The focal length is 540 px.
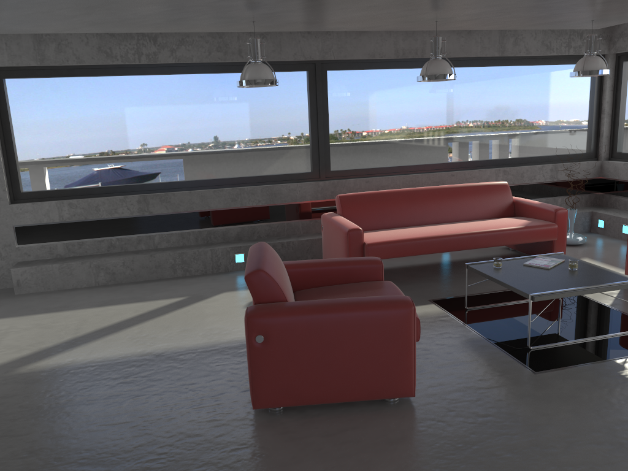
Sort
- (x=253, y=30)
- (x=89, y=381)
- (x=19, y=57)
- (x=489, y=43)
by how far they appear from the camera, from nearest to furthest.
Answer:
(x=89, y=381), (x=253, y=30), (x=19, y=57), (x=489, y=43)

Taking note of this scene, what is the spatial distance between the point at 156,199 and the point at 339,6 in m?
3.30

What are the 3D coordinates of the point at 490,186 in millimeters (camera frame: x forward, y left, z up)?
(6725, -2188, 603)

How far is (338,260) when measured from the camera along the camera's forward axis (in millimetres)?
4245

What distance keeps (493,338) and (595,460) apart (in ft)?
5.13

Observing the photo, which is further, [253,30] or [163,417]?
[253,30]

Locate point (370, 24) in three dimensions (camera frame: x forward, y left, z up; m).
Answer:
(5.32, -0.55, 2.07)

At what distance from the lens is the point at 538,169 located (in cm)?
772

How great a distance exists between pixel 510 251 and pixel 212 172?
12.8ft

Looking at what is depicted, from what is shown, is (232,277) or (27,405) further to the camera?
(232,277)

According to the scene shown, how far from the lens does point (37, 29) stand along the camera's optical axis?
478 cm

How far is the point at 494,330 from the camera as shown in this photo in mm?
4480

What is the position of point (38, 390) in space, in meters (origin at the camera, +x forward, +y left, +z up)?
(3.80, 1.92, -1.08)

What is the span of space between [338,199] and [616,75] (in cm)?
462

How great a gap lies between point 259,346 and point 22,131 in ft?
14.9

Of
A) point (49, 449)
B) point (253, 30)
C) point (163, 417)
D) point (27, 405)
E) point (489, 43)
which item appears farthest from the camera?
point (489, 43)

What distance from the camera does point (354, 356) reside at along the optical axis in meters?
3.30

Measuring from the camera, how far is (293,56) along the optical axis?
6577 mm

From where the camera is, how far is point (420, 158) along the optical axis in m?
7.41

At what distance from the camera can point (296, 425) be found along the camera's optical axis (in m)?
3.22

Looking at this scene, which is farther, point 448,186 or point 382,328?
point 448,186

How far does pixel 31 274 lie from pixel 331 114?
13.2 ft

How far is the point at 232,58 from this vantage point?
252 inches
